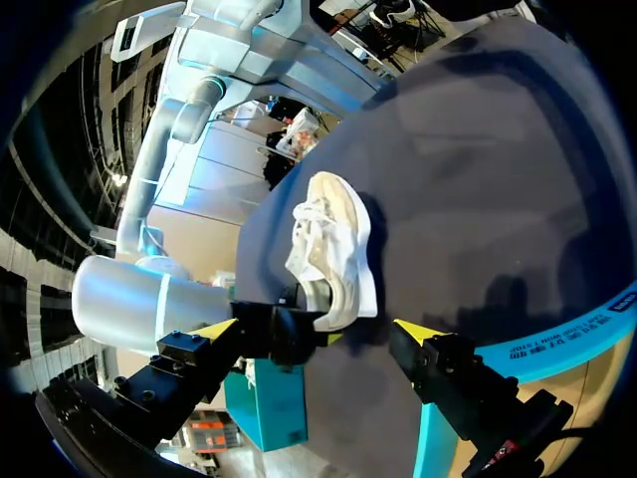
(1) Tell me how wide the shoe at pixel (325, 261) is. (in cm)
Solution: approximately 12.9 cm
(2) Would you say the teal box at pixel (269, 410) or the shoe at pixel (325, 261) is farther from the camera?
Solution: the teal box
